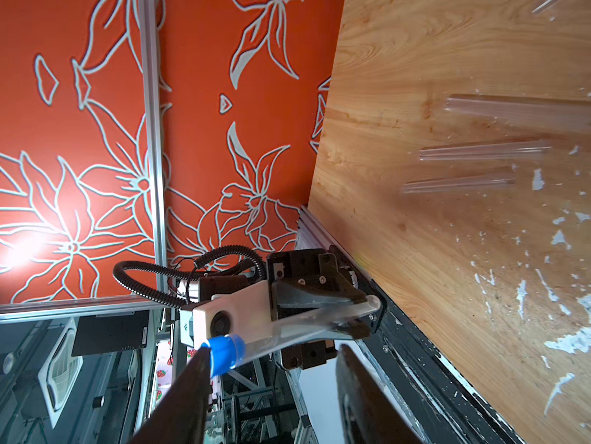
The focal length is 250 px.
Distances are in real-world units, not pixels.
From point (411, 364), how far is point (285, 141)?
55.2 cm

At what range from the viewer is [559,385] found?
25.7 cm

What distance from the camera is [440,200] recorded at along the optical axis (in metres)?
0.363

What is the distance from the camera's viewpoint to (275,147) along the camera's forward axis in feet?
2.299

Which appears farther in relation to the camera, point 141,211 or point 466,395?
point 141,211

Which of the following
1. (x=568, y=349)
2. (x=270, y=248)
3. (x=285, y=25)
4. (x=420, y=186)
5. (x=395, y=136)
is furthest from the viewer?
(x=270, y=248)

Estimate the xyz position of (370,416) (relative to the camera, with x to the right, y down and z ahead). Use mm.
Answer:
(20, 49, 71)

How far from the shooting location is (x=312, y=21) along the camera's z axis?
61.3 centimetres

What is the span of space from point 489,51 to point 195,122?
1.841 feet

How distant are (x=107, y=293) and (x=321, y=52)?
0.858 m

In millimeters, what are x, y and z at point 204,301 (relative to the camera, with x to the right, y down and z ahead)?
(-73, 58, 194)

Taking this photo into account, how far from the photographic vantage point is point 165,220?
66.7 centimetres

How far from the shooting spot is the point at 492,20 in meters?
0.302

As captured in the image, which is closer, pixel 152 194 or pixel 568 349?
pixel 568 349

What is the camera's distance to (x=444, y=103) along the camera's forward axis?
1.167 ft

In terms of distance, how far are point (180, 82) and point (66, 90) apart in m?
0.231

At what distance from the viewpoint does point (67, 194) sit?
1.826 feet

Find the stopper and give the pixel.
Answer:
[225, 352]
